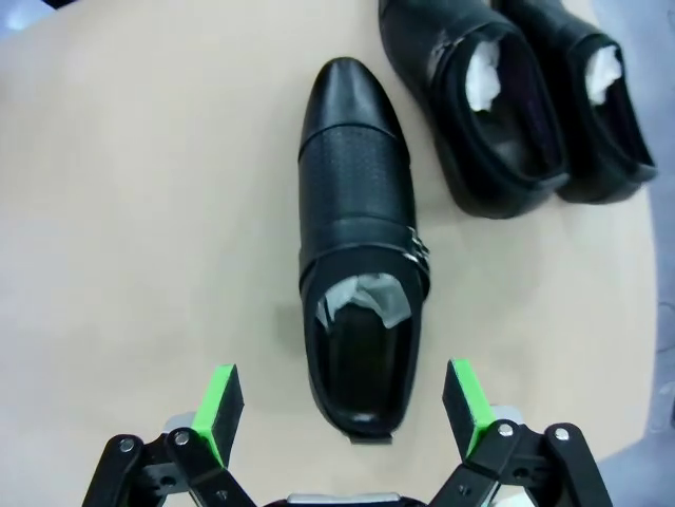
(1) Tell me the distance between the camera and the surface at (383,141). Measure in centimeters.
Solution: 25.9 cm
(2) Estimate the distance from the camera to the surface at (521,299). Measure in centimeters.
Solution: 30.9 cm
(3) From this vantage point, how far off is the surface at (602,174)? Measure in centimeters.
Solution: 24.3 cm
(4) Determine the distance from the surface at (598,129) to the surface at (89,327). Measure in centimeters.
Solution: 45.4 cm
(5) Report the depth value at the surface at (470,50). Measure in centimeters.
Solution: 21.4 cm
